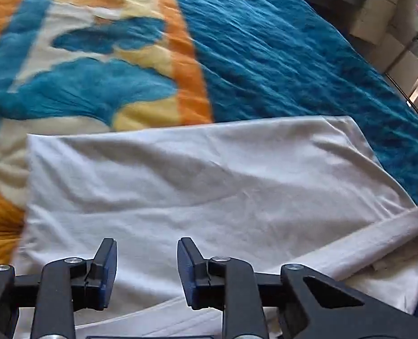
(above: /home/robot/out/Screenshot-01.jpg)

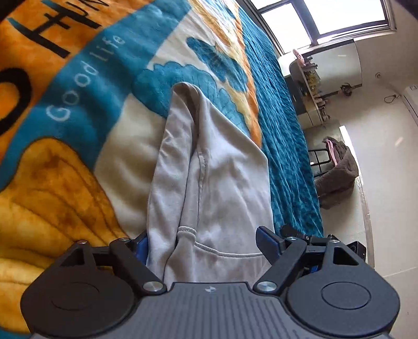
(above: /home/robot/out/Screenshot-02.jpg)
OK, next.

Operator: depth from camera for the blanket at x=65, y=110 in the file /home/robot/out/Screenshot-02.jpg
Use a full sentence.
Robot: From the lens, the blanket at x=65, y=110 in the file /home/robot/out/Screenshot-02.jpg is about 9.6 centimetres away.
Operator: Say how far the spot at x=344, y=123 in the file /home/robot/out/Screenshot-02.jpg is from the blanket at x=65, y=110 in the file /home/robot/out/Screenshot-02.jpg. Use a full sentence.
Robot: The vector from the spot at x=344, y=123 in the file /home/robot/out/Screenshot-02.jpg to the blanket at x=65, y=110 in the file /home/robot/out/Screenshot-02.jpg has a length of 258.5 centimetres.
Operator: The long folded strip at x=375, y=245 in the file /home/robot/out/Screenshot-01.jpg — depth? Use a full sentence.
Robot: Seen from the camera, the long folded strip at x=375, y=245 in the file /home/robot/out/Screenshot-01.jpg lies at a depth of 26.9 centimetres.
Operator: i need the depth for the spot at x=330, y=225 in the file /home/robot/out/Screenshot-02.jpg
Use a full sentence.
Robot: Measured from the camera, the spot at x=330, y=225 in the file /home/robot/out/Screenshot-02.jpg is 167.8 centimetres away.
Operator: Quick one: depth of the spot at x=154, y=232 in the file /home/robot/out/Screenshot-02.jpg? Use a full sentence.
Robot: The spot at x=154, y=232 in the file /home/robot/out/Screenshot-02.jpg lies at roughly 12.3 centimetres from the camera.
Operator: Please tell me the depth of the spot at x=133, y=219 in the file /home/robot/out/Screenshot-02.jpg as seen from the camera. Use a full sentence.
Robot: The distance between the lens and the spot at x=133, y=219 in the file /home/robot/out/Screenshot-02.jpg is 12.9 centimetres.
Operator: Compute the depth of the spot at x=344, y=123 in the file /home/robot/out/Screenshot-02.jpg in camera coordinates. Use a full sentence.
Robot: The spot at x=344, y=123 in the file /home/robot/out/Screenshot-02.jpg has a depth from the camera of 188.9 centimetres.
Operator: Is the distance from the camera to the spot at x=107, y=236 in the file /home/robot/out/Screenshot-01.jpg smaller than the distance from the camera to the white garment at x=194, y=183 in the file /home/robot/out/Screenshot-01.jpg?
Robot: yes
